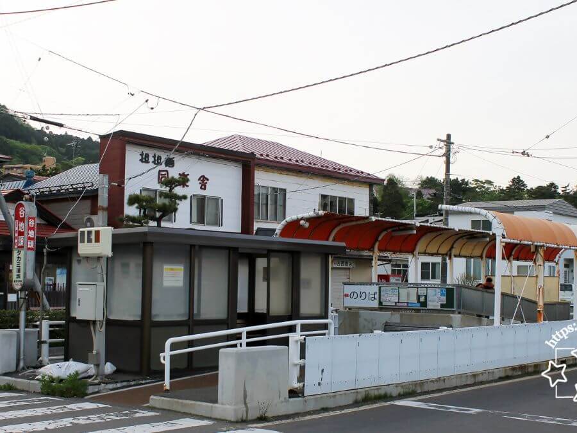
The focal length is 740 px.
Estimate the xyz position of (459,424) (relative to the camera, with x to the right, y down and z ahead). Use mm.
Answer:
(2396, 2922, 10370)

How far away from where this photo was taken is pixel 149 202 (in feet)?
90.7

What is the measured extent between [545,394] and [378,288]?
27.5 ft

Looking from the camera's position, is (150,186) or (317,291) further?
(150,186)

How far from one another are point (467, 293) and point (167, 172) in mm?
15732

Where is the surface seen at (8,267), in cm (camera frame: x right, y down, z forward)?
(-1118, 202, 2957)

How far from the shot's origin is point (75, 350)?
1505 cm

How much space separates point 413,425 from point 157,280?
5.90m

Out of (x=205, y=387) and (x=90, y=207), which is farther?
(x=90, y=207)

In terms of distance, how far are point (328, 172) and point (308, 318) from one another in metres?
22.8

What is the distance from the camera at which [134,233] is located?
13742 millimetres

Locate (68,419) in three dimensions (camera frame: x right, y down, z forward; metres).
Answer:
(-3.04, 2.81, 10.25)

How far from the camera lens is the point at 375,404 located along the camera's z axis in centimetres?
1212

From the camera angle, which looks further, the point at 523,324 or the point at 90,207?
the point at 90,207

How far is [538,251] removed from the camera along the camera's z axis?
70.6 ft

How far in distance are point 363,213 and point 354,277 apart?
409cm

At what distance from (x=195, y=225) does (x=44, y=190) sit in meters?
8.04

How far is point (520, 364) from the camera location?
54.3 feet

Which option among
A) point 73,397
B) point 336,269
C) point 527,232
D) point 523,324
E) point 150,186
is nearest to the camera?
point 73,397

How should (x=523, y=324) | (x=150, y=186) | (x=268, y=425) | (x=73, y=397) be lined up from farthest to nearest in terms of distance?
(x=150, y=186) → (x=523, y=324) → (x=73, y=397) → (x=268, y=425)

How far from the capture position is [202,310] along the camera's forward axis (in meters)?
14.8

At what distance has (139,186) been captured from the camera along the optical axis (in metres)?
31.0

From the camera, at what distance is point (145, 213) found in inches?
1144
